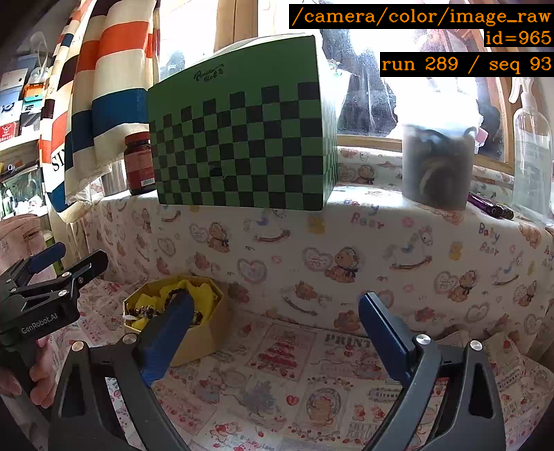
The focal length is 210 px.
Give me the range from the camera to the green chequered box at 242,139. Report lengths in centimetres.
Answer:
Approximately 14.7 centimetres
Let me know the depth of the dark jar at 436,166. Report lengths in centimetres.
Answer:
Approximately 14.4 centimetres
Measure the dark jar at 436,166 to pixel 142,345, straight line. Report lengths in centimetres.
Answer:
Approximately 23.6 centimetres
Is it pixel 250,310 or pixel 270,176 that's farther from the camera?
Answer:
Pixel 250,310
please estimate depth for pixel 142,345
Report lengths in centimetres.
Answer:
Approximately 6.2 centimetres
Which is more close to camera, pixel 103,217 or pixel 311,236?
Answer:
Pixel 311,236
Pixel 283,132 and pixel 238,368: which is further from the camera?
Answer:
Pixel 238,368
